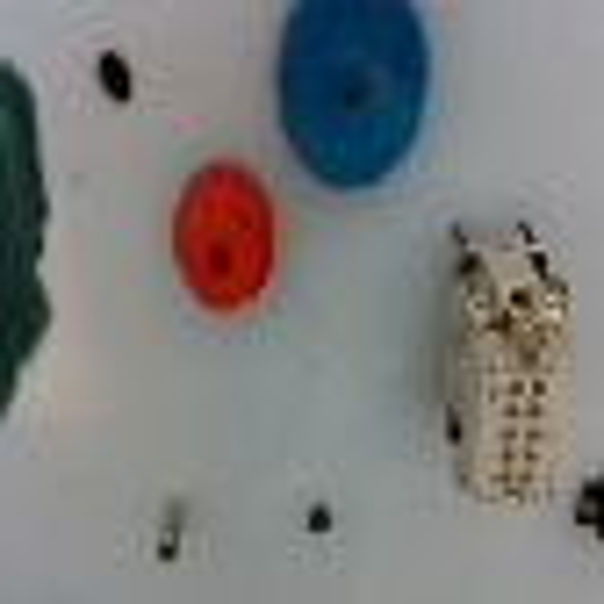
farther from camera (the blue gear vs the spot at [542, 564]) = The spot at [542, 564]
